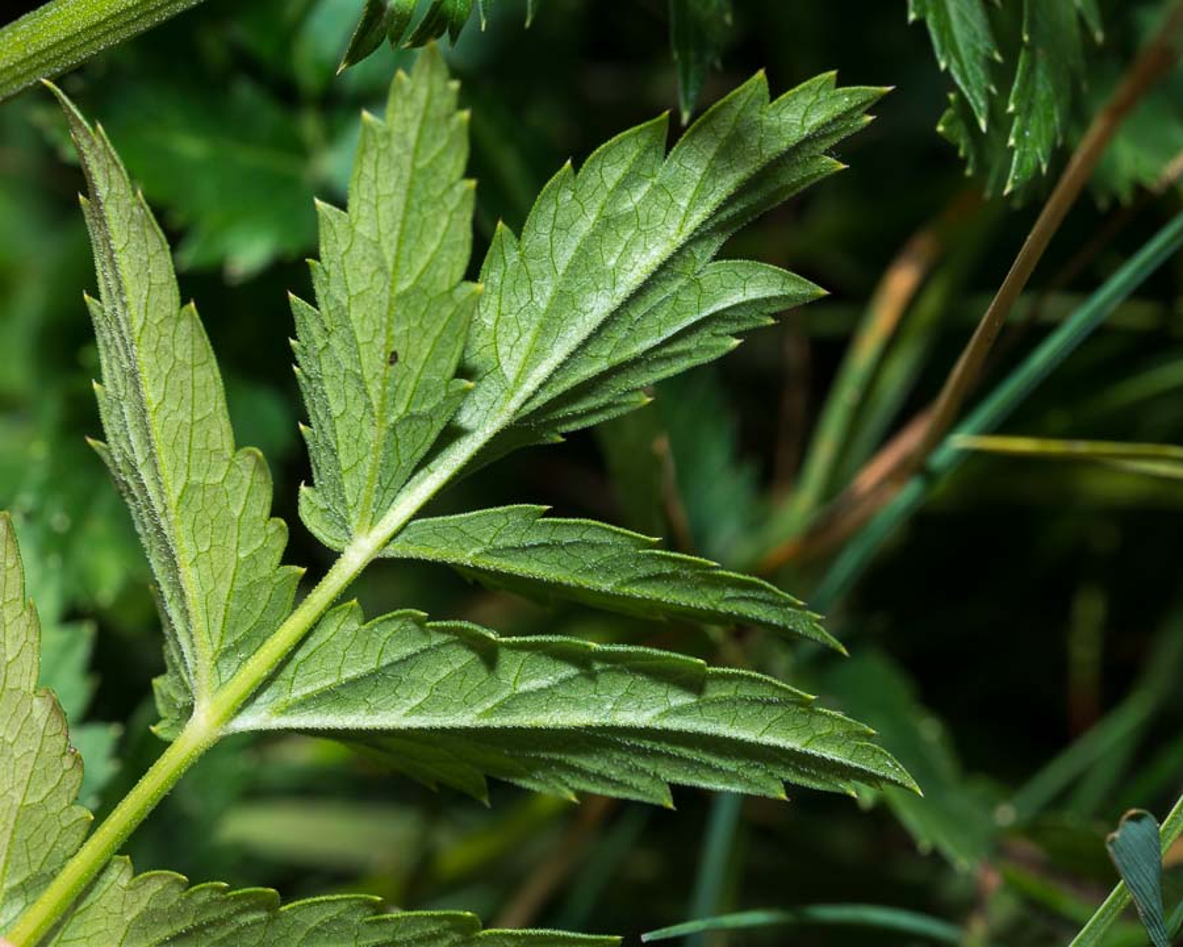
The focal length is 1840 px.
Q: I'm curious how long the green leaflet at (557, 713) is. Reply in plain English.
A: The physical length of the green leaflet at (557, 713) comes to roughly 3.8 cm.
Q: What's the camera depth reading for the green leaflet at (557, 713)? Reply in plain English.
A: The distance from the camera to the green leaflet at (557, 713) is 11.1 cm.
